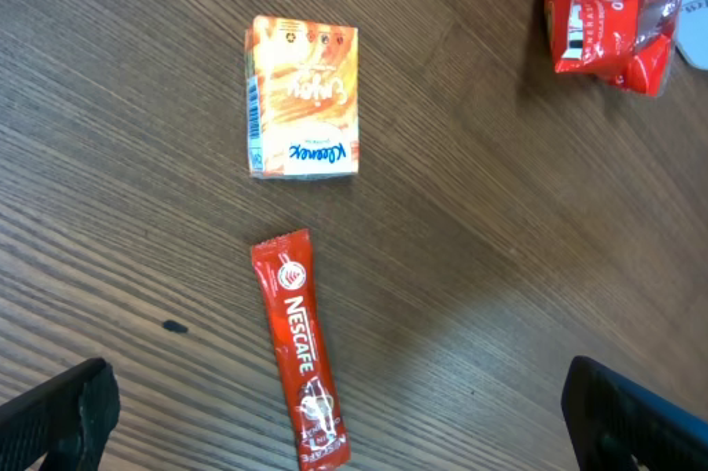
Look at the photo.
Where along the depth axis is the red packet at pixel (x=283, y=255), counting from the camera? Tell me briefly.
9.4 in.

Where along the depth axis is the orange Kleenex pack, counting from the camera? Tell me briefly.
8.4 in.

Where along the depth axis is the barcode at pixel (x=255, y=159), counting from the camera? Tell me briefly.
8.7 in.

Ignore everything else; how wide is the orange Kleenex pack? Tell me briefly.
Around 2.1 in across.

